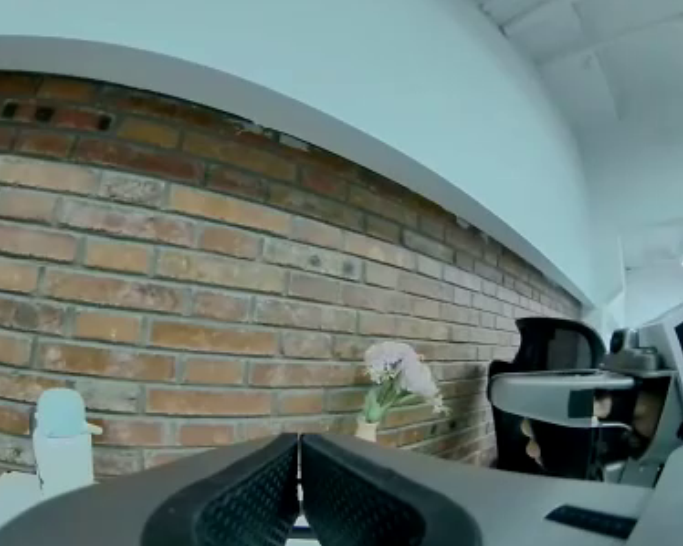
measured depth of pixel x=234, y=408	43 cm
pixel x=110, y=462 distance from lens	29 cm
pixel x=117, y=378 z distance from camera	32 cm
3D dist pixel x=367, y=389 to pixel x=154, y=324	48 cm
